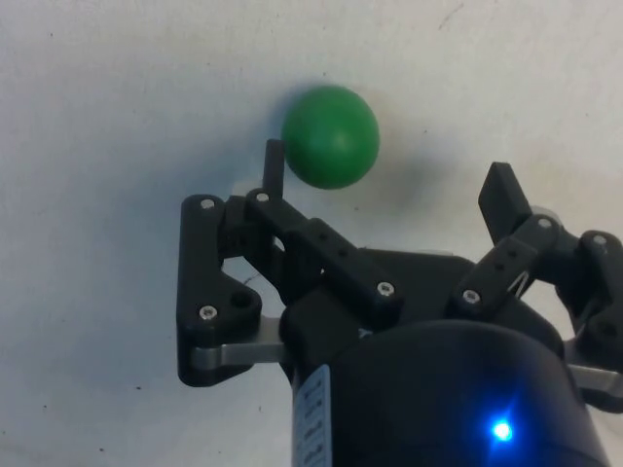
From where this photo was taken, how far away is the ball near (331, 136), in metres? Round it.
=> Close to 0.23 metres.
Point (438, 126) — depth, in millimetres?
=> 275 millimetres from the camera.
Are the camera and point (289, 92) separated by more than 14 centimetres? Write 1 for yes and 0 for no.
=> 1
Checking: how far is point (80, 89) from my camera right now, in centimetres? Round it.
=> Looks like 26 centimetres.
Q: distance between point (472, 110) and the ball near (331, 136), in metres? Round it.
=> I get 0.08 metres.
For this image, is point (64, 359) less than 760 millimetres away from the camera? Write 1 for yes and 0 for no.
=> 1
